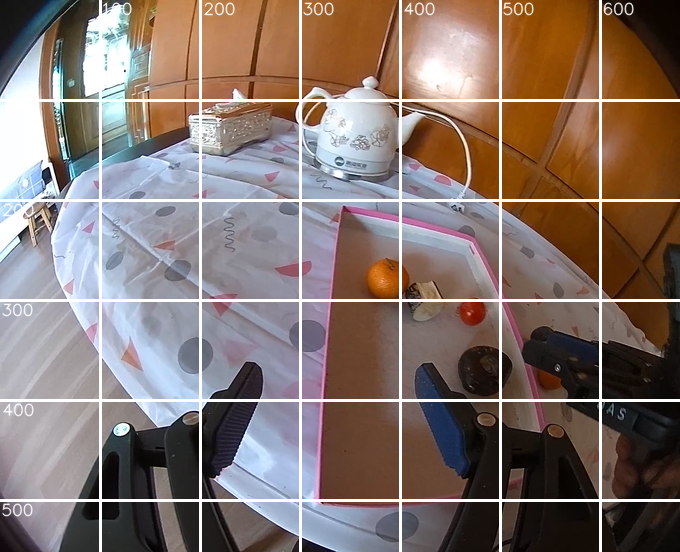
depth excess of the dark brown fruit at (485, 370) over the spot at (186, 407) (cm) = 2.6
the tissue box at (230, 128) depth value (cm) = 41.9
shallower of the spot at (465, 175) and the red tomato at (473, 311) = red tomato at (473, 311)
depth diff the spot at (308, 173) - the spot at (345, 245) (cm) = 11.1
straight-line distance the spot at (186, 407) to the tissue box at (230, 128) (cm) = 51.1
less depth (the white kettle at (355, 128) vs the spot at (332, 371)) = spot at (332, 371)
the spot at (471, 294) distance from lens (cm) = 28.2
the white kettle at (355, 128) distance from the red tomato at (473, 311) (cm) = 34.2
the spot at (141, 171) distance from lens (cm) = 37.9
